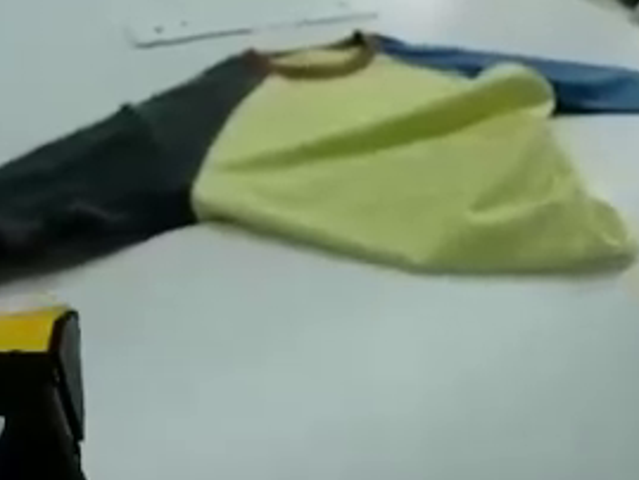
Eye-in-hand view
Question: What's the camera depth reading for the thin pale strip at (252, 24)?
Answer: Around 0.507 meters.

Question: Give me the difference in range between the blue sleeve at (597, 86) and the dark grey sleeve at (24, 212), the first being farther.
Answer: The blue sleeve at (597, 86) is 0.173 meters farther back.

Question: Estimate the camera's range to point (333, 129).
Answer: Looks like 0.367 meters.

